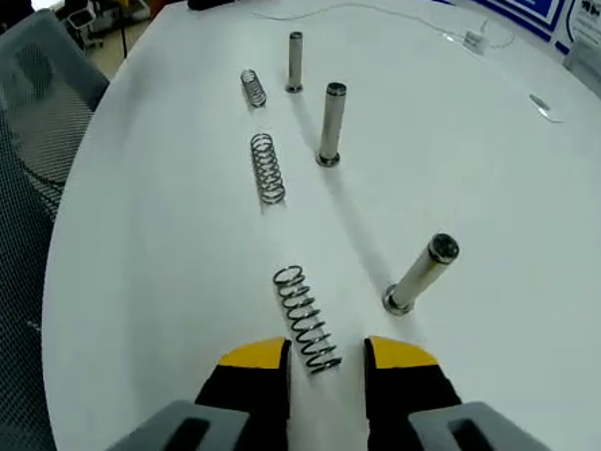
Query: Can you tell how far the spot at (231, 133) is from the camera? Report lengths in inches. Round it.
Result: 8 in
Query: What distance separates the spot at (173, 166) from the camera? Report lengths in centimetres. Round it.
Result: 19 cm
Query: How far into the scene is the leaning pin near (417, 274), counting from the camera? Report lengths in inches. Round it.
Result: 4 in
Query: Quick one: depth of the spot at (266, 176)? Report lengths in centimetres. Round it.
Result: 18 cm
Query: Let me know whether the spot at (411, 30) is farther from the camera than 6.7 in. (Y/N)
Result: Y
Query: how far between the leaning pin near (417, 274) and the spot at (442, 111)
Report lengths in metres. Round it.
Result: 0.21 m
